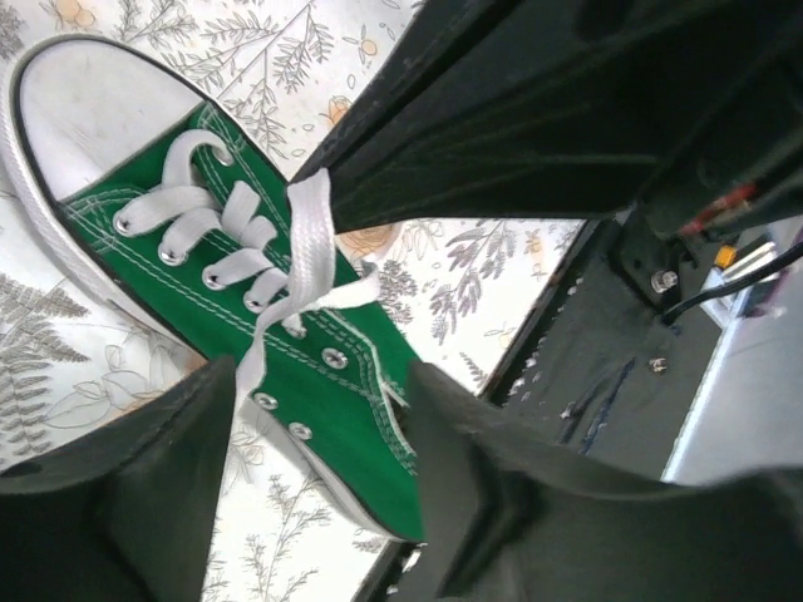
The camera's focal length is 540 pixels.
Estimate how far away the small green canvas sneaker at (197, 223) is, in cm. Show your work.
Actual size ≈ 18.8 cm
Edge pixels: (15, 65), (405, 403)
Apparent size = √((405 − 15)² + (403 − 65)²) = 516 px
Distance from the camera = focal length × actual size / apparent size = 540 × 18.8 / 516 = 19.7 cm
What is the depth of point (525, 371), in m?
0.30
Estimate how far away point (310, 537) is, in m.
0.24
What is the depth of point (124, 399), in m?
0.22
